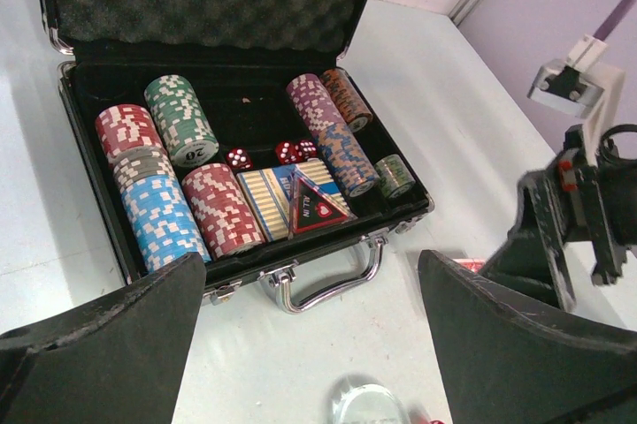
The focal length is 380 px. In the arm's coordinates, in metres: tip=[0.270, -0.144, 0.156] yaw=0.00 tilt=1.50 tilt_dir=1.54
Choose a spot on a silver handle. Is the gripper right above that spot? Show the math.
Silver handle: pixel (332, 290)
Where the gripper would land: (217, 352)
Gap right in the picture: about 0.089 m
Gap up in the picture: about 0.062 m
Picture right, in the arm's axes = (cos(yaw), sin(yaw)) = (cos(0.00), sin(0.00)) = (1.000, 0.000)
Picture up, in the arm's axes = (-sin(yaw), cos(yaw)) = (0.000, 1.000)
Move = gap right * picture right + gap up * picture up = 0.089 * (1.000, 0.000) + 0.062 * (0.000, 1.000) = (0.089, 0.062) m
Target = tip + move = (0.270, -0.144) + (0.089, 0.062) = (0.359, -0.082) m
Distance to move = sqrt(0.089^2 + 0.062^2) = 0.108 m
Lined up (within 0.02 m)? 0.108 >= 0.02, so no
